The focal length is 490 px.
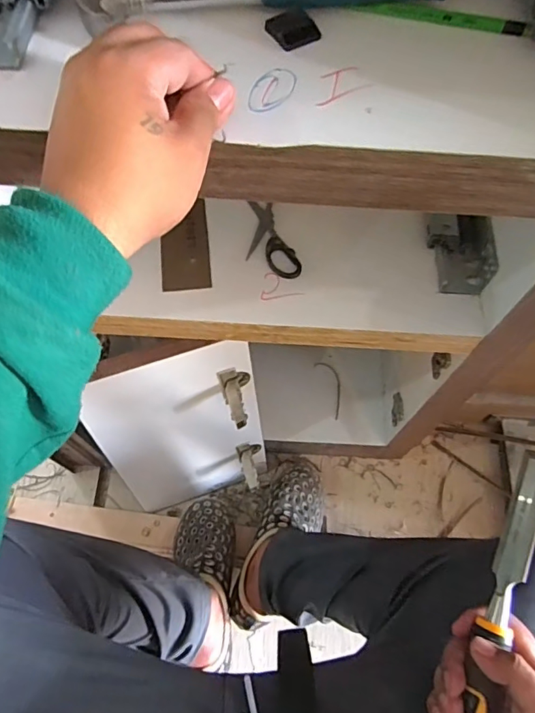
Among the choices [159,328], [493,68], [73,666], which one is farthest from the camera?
[159,328]

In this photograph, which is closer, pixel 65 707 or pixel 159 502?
pixel 65 707

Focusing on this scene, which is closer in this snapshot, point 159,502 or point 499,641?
point 499,641

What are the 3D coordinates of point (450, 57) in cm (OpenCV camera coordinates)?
(12.4, -20.2, 33.8)

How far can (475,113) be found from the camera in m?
0.316

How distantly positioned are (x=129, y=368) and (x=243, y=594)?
1.318 ft

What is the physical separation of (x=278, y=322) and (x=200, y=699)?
339mm

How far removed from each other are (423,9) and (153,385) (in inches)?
18.45

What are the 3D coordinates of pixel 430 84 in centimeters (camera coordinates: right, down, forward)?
(10.7, -17.8, 32.8)

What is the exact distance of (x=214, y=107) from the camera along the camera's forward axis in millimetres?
271

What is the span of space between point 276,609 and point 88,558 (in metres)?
0.274

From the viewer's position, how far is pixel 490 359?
533 millimetres

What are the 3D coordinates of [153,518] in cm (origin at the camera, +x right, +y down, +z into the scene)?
(-20.2, 28.8, 87.4)

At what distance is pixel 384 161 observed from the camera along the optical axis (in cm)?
30.2

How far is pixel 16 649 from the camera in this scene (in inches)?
16.13

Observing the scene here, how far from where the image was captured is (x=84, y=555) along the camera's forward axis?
2.010 ft

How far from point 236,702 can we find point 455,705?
17.4cm

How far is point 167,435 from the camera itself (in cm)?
72.7

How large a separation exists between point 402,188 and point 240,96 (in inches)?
4.59

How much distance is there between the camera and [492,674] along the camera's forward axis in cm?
34.6

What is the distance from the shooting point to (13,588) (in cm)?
49.9

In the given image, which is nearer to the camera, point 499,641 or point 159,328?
point 499,641

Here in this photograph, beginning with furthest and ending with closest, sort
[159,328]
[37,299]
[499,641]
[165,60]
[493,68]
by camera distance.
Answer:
[159,328] > [499,641] > [493,68] > [165,60] > [37,299]
